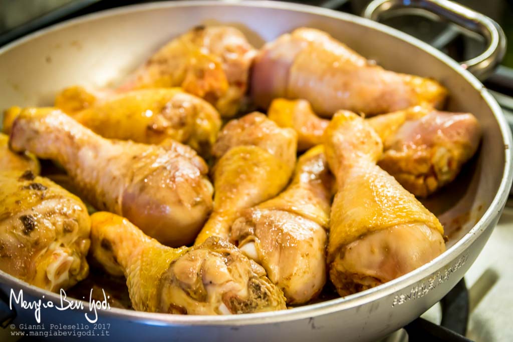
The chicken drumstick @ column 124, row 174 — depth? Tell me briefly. Maybe 399 mm.
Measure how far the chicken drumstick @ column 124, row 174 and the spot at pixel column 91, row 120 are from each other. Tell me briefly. About 73 mm.
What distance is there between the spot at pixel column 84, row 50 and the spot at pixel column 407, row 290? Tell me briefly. It's about 314 mm.
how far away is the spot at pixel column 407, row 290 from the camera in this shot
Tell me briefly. It's roughly 314 mm from the lens.
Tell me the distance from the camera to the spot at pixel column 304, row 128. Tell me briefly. It's roughly 462 mm from the lens.
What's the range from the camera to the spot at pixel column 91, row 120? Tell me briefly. I'd estimate 456 mm.
